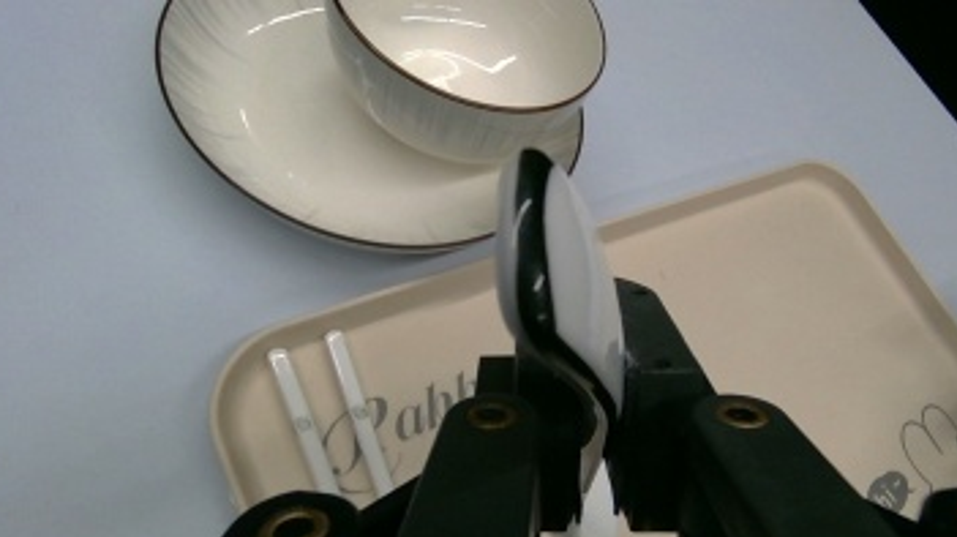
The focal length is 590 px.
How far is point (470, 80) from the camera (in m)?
0.279
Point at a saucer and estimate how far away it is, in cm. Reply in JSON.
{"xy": [276, 126], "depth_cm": 25.9}
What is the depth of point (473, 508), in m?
0.061
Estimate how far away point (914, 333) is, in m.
0.353
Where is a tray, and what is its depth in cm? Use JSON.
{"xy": [822, 331], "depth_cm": 32.8}
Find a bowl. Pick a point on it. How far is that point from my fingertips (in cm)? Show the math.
Where the fingertips would meet: at (595, 337), depth ≈ 11.2 cm
Bowl: at (473, 72), depth ≈ 28.0 cm
Ahead = object depth − fingertip depth = 28.0 − 11.2 = 16.8 cm
Right of the fingertips ≈ -4.3 cm
Down from the fingertips ≈ -12.3 cm
Total distance = √(ahead² + right² + down²) = √(16.8² + (-4.3)² + (-12.3)²) = 21.3 cm
